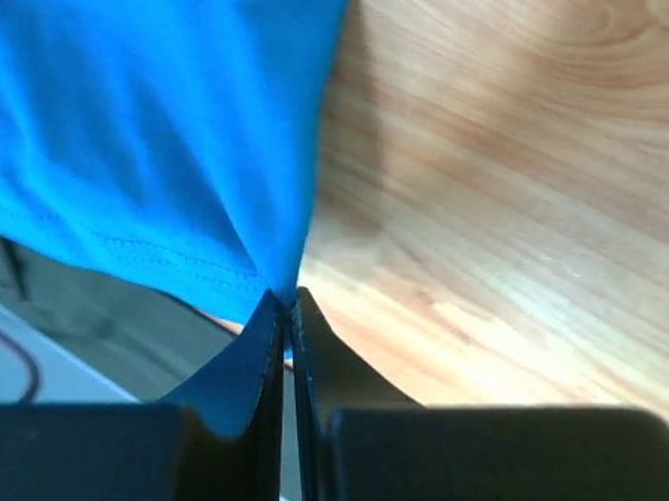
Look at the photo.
The camera is separated from the surface at column 72, row 385 by 37.0 cm.
The depth of the surface at column 478, row 12 is 10.0 cm.
The vector from the surface at column 478, row 12 to the surface at column 47, row 32 has a length of 10.1 cm.
The camera depth at the surface at column 359, row 276 is 16.5 cm.
